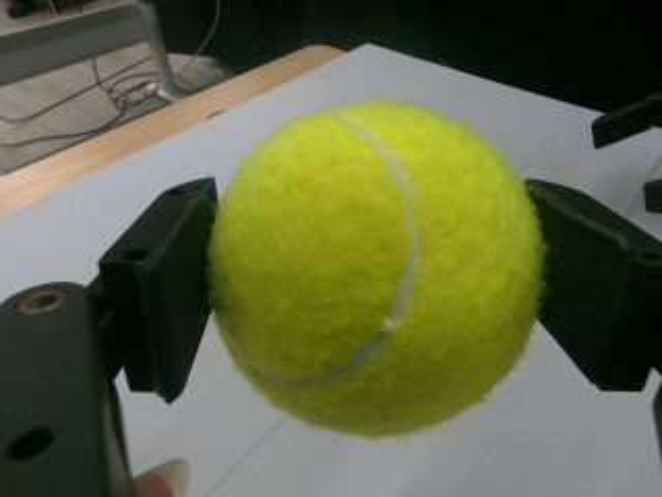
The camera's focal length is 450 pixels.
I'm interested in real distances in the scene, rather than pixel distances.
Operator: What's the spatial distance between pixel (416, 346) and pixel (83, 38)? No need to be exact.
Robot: About 1.98 m
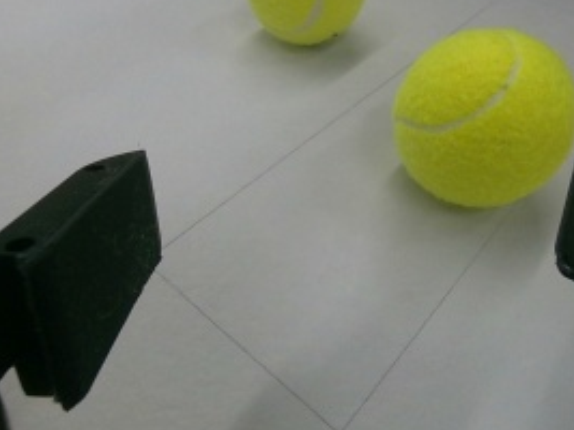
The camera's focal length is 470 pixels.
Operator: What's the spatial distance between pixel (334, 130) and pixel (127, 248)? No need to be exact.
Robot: About 0.15 m
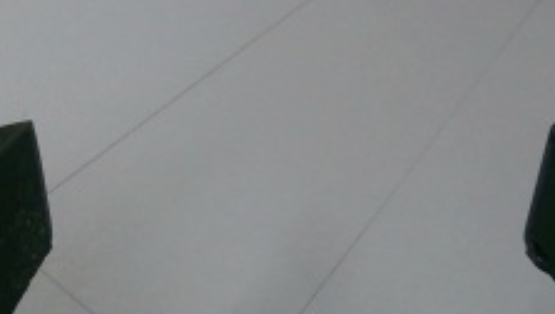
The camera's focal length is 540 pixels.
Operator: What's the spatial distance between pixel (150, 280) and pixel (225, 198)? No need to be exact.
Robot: About 0.04 m
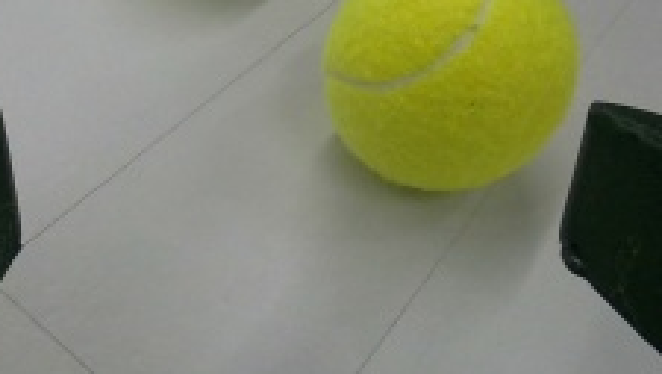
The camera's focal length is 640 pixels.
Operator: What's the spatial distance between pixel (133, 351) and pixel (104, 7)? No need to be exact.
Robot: About 0.15 m
